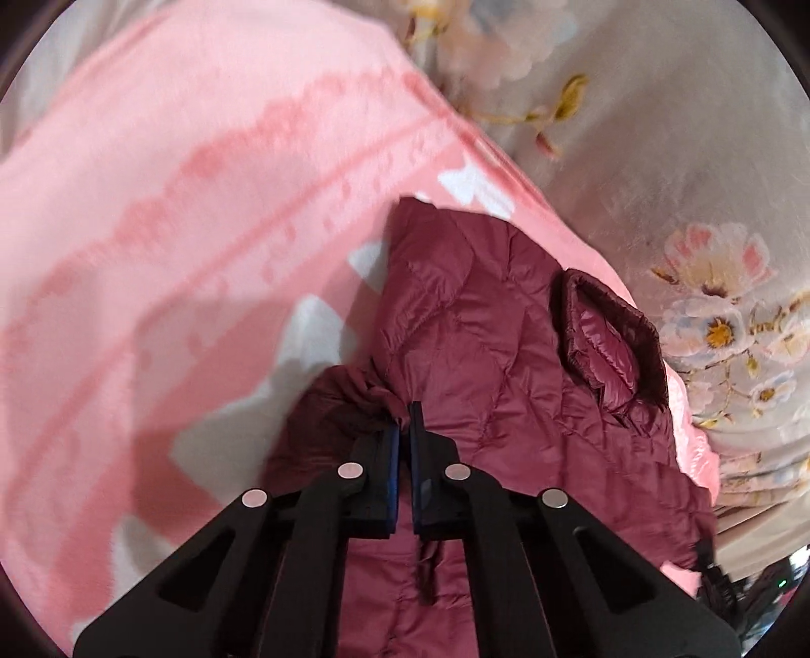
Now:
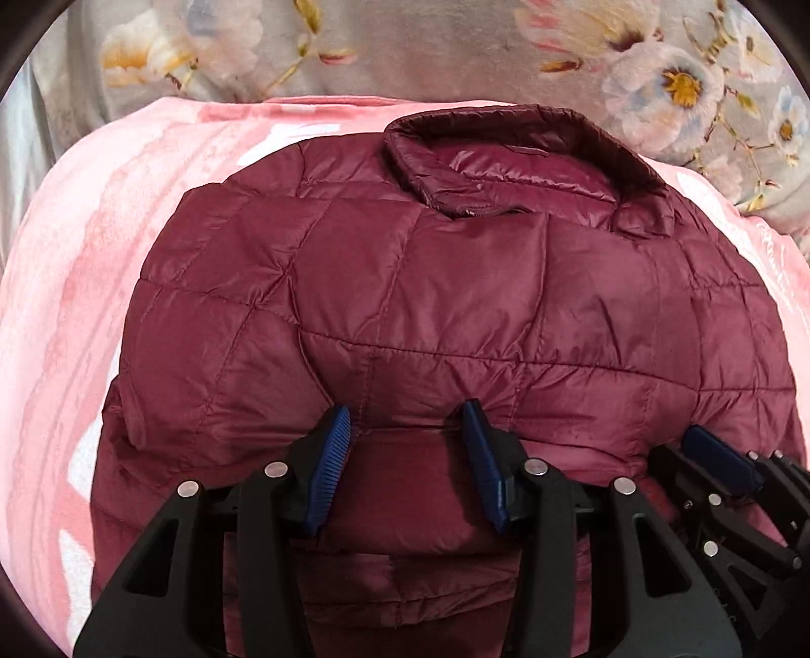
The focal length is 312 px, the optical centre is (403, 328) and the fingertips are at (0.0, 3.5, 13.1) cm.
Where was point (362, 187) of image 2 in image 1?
[539, 311]
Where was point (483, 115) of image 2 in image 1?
[617, 305]
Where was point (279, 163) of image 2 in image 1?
[494, 236]
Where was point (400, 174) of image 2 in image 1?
[559, 315]
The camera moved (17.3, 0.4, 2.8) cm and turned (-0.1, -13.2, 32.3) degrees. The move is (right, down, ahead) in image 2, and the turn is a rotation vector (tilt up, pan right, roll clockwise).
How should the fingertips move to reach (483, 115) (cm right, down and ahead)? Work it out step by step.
Same point in image 1: (617, 305)
Lens distortion: too large to triangulate
Depth by eye ≈ 19.5 cm
Right of the camera ≈ 6.2 cm
Down from the camera ≈ -16.6 cm
From the fingertips = (right, down, depth) - fingertips = (6.2, -16.6, 19.5) - (0.0, 3.5, 13.1) = (6.2, -20.1, 6.4) cm
Between the fingers? no
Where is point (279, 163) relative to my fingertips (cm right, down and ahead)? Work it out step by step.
Same point in image 1: (494, 236)
Lens distortion: too large to triangulate
Depth by eye ≈ 20.8 cm
Right of the camera ≈ -9.8 cm
Down from the camera ≈ -13.1 cm
From the fingertips = (right, down, depth) - fingertips = (-9.8, -13.1, 20.8) - (0.0, 3.5, 13.1) = (-9.8, -16.6, 7.7) cm
Between the fingers? no
